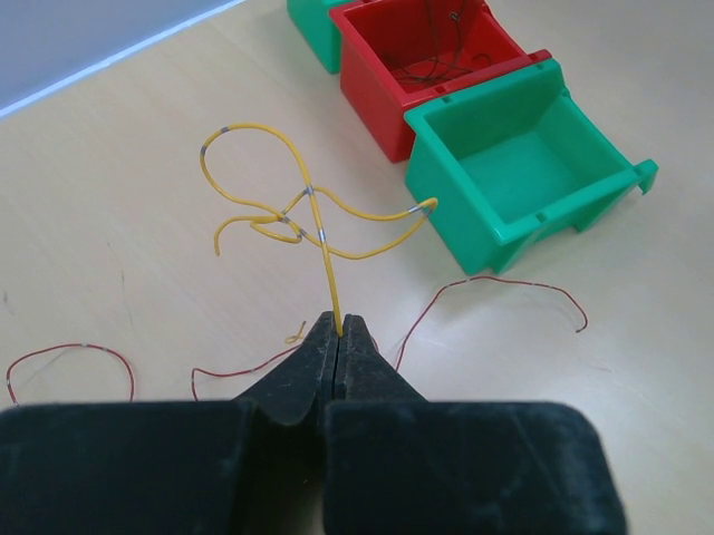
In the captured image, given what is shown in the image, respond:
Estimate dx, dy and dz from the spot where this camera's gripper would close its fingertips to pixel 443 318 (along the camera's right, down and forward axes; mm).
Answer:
(68, 17, 179)

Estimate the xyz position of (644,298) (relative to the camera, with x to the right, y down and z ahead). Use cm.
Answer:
(22.8, 2.0, 34.7)

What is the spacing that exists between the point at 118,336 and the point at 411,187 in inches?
9.82

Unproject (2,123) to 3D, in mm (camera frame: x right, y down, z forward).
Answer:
(-310, -131, 375)

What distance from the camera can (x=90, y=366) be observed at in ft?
0.971

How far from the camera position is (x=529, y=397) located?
308 mm

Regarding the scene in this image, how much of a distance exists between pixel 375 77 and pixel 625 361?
0.930 feet

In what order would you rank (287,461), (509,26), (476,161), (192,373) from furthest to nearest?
(509,26), (476,161), (192,373), (287,461)

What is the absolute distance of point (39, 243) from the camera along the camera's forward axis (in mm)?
331

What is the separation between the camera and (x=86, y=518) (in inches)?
1.15

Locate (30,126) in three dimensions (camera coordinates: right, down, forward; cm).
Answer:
(-28.6, -12.8, 37.5)

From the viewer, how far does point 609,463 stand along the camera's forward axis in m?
0.293

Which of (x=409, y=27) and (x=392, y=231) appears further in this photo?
(x=409, y=27)

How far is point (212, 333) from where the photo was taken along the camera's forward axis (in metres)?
0.311

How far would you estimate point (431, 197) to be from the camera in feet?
1.110

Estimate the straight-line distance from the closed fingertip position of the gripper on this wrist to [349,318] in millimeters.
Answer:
12

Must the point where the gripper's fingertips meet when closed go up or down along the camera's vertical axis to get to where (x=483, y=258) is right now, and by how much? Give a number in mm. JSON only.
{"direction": "up", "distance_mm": 27}

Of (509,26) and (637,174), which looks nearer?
(637,174)

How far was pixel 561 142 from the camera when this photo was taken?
38.8 centimetres

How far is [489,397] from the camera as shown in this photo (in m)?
0.306

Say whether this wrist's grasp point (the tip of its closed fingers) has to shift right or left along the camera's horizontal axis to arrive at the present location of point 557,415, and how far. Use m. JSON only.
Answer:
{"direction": "right", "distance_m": 0.021}

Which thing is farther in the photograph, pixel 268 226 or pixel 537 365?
pixel 268 226

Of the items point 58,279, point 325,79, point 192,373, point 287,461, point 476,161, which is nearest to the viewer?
point 287,461

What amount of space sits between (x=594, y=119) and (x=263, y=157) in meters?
0.321

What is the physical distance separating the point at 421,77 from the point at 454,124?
0.118 meters

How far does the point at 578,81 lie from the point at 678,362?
0.292 m

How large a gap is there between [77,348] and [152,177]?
0.148 meters
